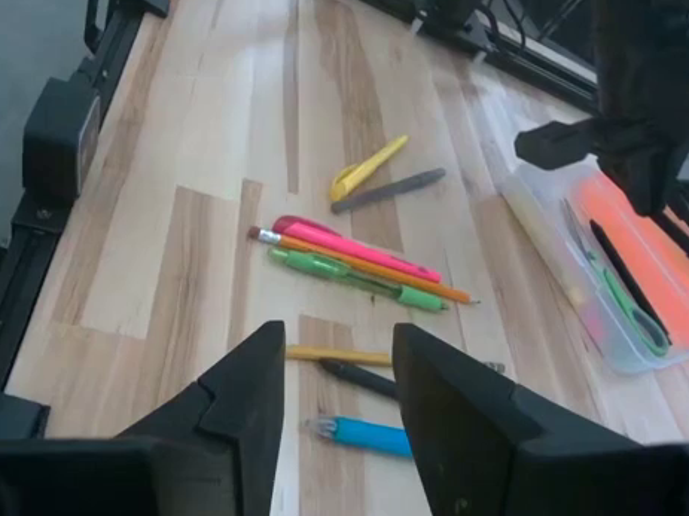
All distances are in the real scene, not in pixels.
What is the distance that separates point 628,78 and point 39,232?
0.395 metres

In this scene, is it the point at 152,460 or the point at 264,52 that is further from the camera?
the point at 264,52

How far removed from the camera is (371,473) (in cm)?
26.5

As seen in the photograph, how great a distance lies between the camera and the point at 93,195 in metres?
0.270

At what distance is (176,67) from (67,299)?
0.221 metres

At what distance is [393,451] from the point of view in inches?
10.70

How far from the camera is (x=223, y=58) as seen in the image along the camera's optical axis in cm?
40.7

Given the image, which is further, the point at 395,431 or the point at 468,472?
the point at 395,431

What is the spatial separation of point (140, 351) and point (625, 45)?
371mm

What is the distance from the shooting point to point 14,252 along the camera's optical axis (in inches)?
9.01

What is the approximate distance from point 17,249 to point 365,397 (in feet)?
0.680

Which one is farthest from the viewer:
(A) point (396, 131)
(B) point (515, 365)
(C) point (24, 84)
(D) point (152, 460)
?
(C) point (24, 84)

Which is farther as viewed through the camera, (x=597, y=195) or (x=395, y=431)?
(x=597, y=195)

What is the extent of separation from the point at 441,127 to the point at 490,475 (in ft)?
1.639

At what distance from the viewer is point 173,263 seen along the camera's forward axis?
0.894ft

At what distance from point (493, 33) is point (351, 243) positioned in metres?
0.522

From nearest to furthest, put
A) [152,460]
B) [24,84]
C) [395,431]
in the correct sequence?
[152,460] < [395,431] < [24,84]

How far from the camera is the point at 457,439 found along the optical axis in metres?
0.076

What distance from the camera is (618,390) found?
1.382ft

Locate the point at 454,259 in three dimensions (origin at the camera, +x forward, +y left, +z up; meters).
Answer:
(0.410, -0.089, -0.001)

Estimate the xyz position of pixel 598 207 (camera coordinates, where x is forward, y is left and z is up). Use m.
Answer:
(0.554, -0.274, 0.055)

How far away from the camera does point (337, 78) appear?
1.579 ft

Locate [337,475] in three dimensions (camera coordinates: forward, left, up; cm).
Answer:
(25.4, 0.4, -11.4)
